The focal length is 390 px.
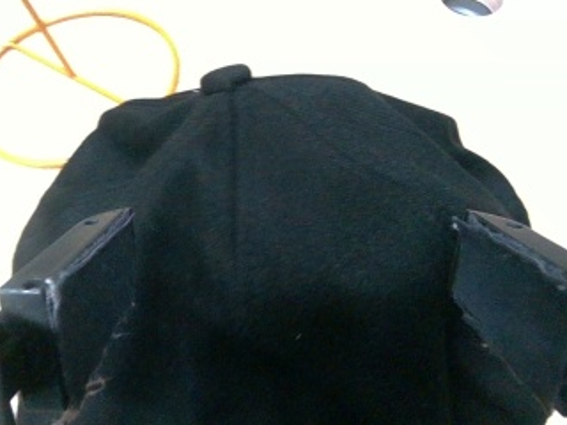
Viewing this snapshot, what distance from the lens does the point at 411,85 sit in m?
0.292

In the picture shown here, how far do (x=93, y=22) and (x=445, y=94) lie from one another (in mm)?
298

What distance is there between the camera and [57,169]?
25.7 centimetres

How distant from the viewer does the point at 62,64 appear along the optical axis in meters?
0.288

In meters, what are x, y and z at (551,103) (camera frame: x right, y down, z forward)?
(0.189, -0.077, 0.285)

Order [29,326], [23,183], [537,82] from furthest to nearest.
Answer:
1. [537,82]
2. [23,183]
3. [29,326]

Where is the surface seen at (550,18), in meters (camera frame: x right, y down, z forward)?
(0.213, -0.155, 0.323)

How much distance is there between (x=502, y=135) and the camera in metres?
0.272

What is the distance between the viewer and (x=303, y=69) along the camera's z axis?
29.9 cm

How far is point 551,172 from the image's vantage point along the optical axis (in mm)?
259

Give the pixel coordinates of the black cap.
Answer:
(279, 220)

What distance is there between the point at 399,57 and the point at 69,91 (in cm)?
25.9

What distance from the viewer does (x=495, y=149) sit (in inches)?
10.51

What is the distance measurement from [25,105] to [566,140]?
1.278ft

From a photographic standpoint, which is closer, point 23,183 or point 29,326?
point 29,326

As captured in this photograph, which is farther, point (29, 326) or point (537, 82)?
point (537, 82)

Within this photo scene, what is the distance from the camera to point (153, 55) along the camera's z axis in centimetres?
30.6

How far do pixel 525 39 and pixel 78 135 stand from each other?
1.145 feet
